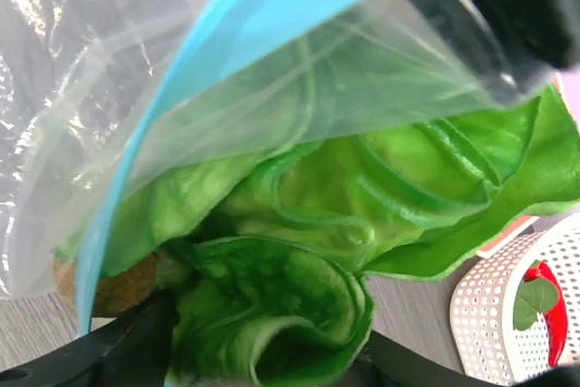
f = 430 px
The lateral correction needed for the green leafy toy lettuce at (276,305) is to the right.
